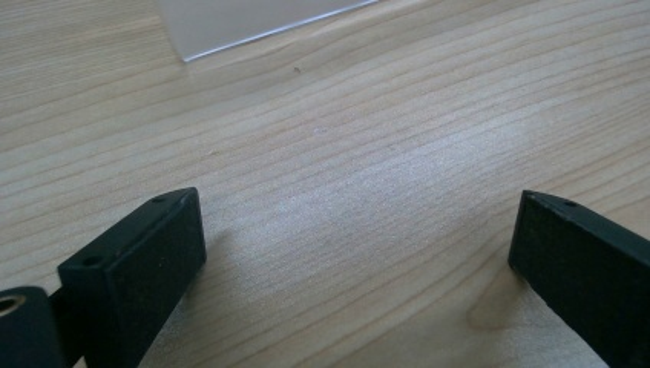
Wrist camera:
Estimate the camera's range to the point at (x=215, y=86). Round it. Don't use digits. five inches
between the point at (x=28, y=209) and the point at (x=100, y=25) which is further from camera the point at (x=100, y=25)
For the point at (x=69, y=108) and the point at (x=584, y=243), how much farther from the camera is the first? Round it. Don't use digits. two inches
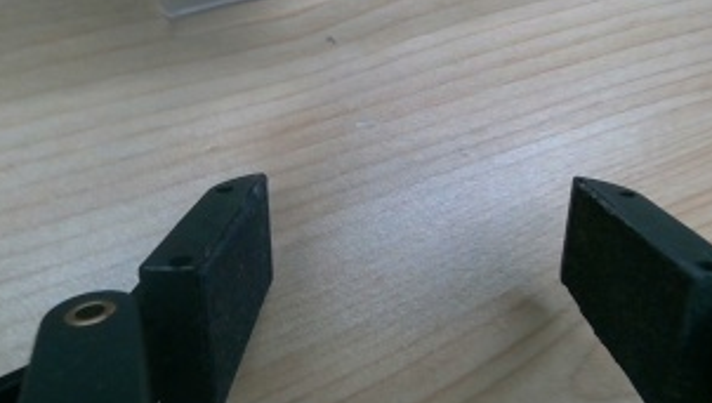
Estimate the camera's range to the point at (x=444, y=74). Round it. Don't use digits. six inches
between the point at (x=621, y=354) and the point at (x=463, y=312) which is further from camera the point at (x=463, y=312)
For the point at (x=168, y=217) and the point at (x=581, y=192), how much farther from the camera is the first? Round it. Don't use digits. one inch
